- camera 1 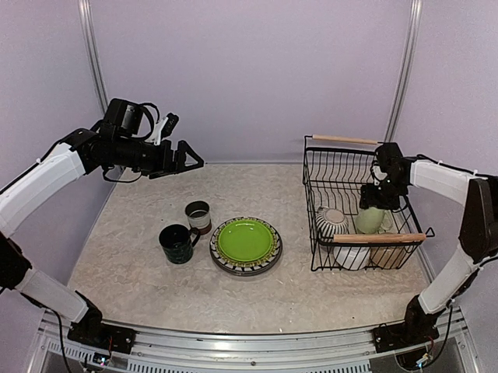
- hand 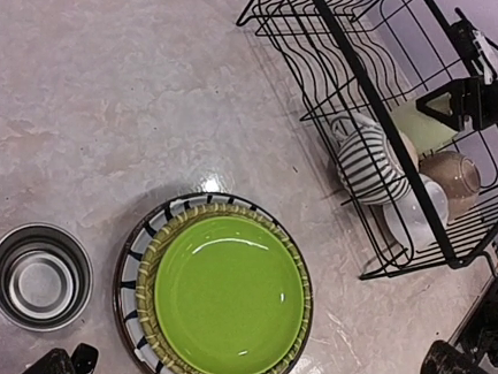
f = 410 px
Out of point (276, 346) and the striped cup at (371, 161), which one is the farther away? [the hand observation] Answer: The striped cup at (371, 161), I'd say.
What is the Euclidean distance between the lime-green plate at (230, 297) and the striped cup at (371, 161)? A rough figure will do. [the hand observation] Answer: Straight line: 215 mm.
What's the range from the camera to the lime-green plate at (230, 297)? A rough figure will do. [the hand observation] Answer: Looks like 371 mm.
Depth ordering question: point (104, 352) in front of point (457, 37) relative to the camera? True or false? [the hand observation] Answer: True.
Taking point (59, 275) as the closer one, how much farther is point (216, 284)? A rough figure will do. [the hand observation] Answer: Point (216, 284) is 92 mm farther back.
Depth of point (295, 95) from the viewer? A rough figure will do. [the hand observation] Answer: Its depth is about 554 mm.
